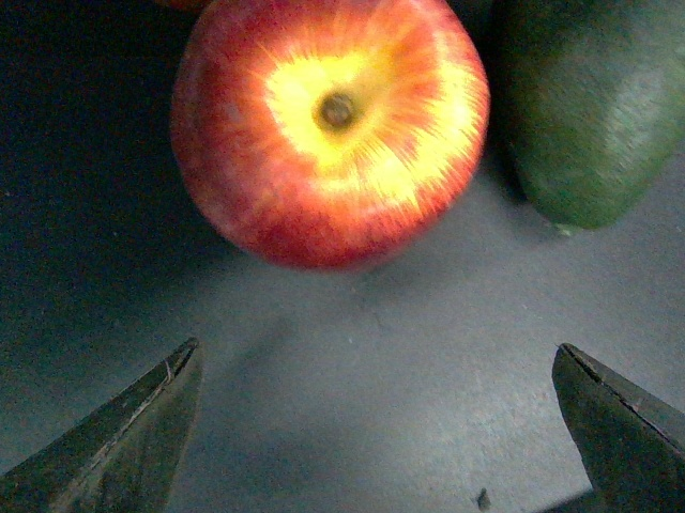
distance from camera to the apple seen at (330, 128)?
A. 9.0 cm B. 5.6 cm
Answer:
A
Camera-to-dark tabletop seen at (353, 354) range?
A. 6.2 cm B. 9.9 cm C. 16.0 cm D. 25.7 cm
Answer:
C
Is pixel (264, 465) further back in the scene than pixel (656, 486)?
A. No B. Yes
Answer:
B
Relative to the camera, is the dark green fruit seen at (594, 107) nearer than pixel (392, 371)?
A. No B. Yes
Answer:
B
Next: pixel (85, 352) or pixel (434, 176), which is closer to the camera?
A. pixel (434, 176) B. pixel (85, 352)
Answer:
A
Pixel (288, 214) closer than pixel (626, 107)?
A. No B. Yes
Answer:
B
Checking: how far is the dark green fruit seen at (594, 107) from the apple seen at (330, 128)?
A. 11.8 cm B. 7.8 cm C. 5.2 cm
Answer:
B
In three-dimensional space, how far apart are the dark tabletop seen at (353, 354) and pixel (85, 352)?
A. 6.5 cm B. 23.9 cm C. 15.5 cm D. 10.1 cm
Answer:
D
